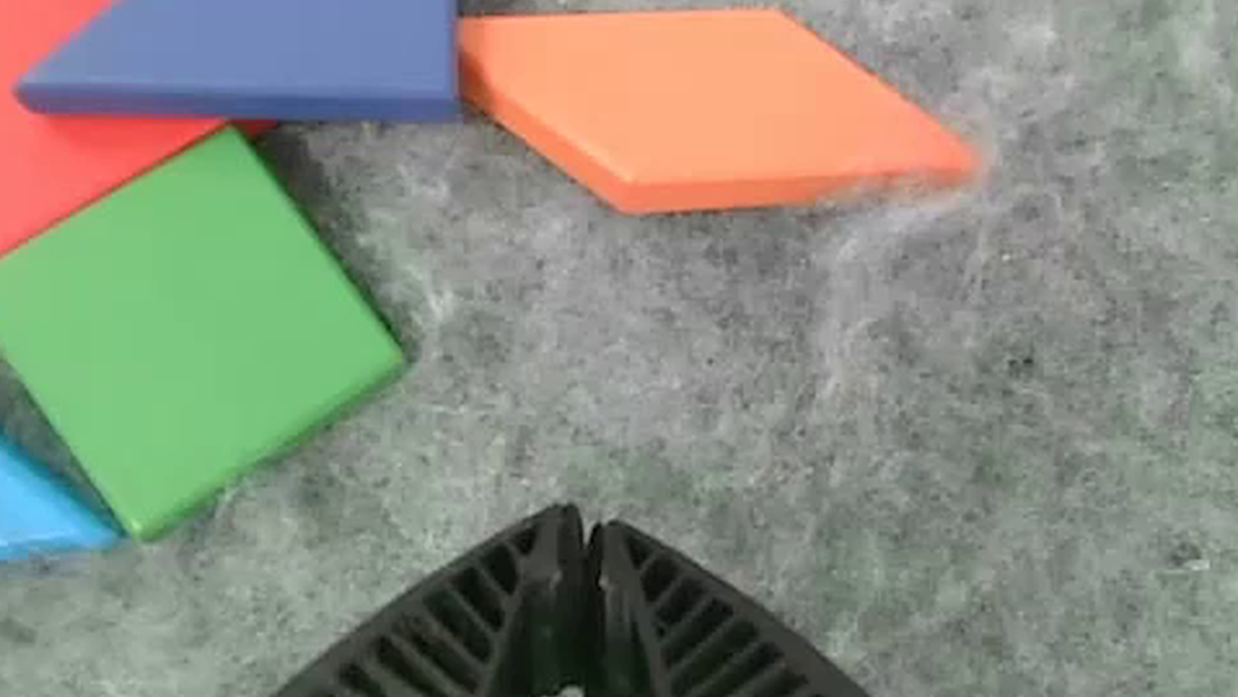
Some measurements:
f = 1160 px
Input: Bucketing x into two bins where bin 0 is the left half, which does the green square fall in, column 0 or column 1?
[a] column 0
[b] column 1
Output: a
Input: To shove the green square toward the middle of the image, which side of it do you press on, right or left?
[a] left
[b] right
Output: a
